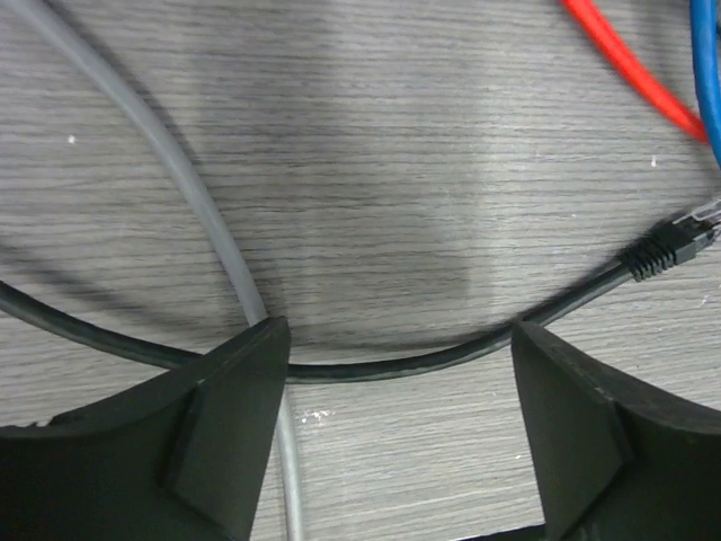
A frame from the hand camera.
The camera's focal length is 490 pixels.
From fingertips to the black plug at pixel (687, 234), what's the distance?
11.1 cm

